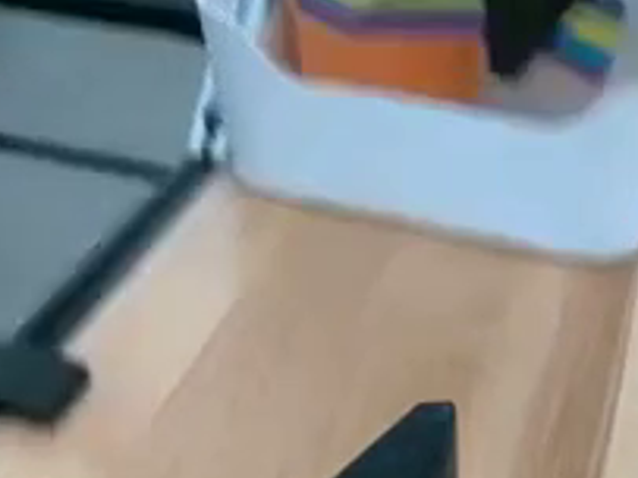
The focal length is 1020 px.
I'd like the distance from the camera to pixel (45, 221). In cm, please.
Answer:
195.5 cm
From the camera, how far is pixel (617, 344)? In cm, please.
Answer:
33.6 cm
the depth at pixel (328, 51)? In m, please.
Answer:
0.415 m
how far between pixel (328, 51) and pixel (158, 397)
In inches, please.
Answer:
6.4 in
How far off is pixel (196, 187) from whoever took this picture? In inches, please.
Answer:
16.9 in
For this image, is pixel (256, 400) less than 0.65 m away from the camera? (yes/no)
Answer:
yes
